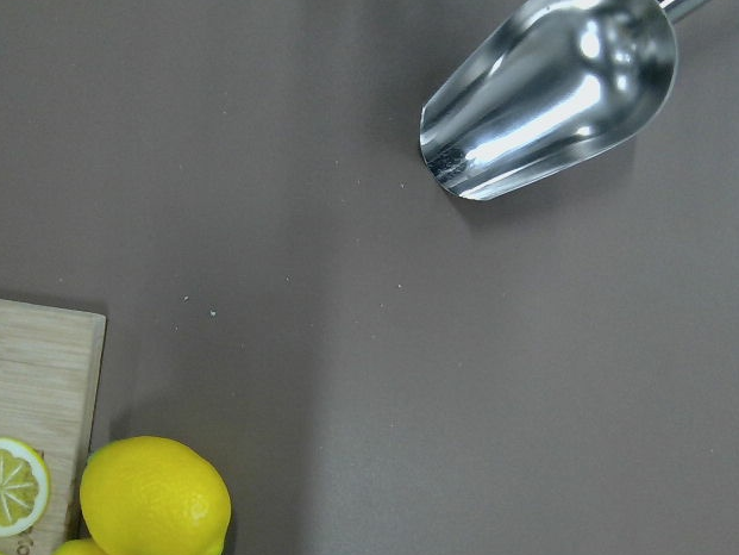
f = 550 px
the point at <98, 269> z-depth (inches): 14
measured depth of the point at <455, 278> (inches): 14
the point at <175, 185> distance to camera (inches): 14
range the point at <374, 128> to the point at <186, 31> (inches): 5
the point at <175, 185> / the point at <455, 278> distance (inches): 7
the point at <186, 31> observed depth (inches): 14
